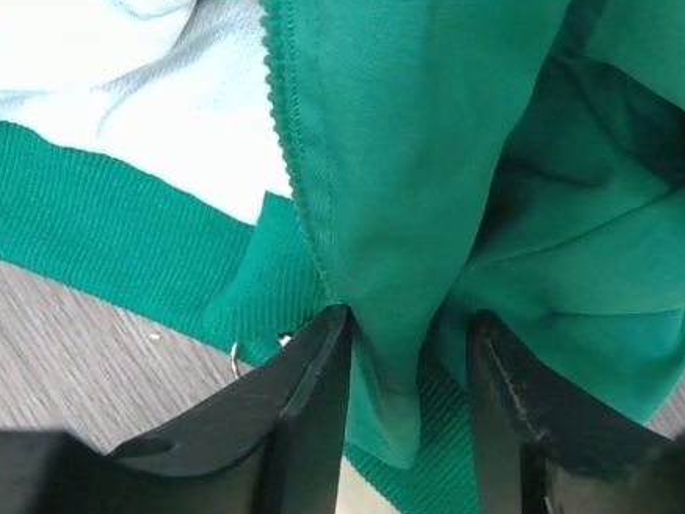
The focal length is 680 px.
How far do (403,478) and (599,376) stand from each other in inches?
2.19

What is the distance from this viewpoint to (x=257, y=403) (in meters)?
0.09

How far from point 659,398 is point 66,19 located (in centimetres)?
17.3

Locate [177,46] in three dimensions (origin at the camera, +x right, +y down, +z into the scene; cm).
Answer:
(-4.2, -5.5, 18.1)

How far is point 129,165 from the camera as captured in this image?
0.647 ft

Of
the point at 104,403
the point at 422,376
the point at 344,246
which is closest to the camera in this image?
the point at 344,246

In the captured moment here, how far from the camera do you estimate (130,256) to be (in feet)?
0.66

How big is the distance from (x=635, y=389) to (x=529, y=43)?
107 millimetres

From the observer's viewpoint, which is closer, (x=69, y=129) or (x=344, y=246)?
(x=344, y=246)

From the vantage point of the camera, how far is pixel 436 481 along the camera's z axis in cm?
16.7

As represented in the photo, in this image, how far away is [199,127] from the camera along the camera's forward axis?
18.8 centimetres

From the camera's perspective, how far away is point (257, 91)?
0.18m

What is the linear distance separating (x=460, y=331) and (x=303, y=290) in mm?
44

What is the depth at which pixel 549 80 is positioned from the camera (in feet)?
0.48

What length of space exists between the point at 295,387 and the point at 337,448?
3.8cm

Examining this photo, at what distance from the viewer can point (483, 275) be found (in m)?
0.15

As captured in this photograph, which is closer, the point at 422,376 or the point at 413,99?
the point at 413,99

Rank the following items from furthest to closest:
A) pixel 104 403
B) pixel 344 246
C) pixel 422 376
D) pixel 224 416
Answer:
pixel 104 403 → pixel 422 376 → pixel 344 246 → pixel 224 416

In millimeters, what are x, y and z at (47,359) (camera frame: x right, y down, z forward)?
(-85, 30, 210)

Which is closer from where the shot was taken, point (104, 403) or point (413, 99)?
point (413, 99)

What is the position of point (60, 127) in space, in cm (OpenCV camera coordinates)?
(-7.7, -3.6, 19.4)

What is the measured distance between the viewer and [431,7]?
91 millimetres

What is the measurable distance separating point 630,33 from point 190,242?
13.1cm
